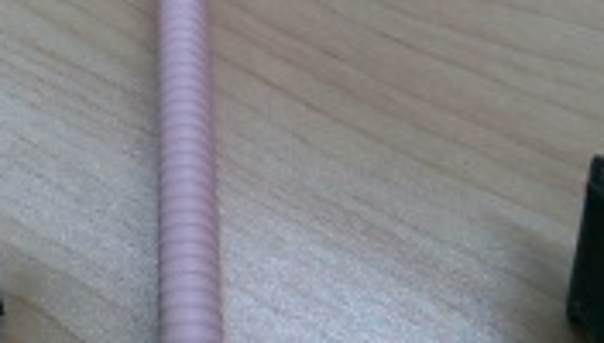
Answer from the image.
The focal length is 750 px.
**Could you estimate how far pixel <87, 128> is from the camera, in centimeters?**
11.5

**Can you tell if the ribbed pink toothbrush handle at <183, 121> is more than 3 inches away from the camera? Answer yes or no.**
yes

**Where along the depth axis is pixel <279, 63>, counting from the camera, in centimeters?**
12.4

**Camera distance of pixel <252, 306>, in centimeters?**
10.5

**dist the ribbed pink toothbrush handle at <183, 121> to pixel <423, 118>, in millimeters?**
38

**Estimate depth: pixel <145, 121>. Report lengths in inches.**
4.6

